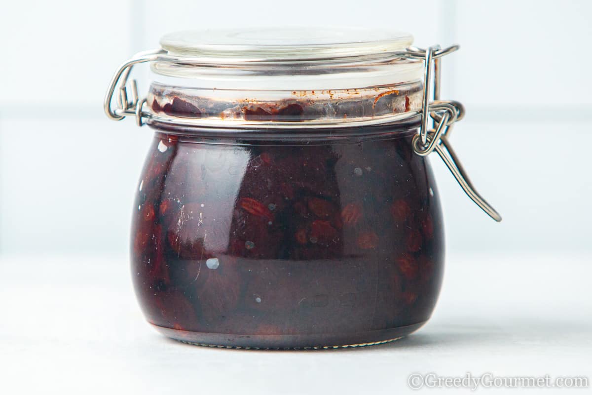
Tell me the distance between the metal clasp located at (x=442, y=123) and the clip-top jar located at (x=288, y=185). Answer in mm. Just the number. 63
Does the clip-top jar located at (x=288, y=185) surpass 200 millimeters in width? no
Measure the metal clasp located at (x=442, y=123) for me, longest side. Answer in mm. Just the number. 65
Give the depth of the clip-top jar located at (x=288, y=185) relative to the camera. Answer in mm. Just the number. 461
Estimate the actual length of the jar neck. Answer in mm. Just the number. 90
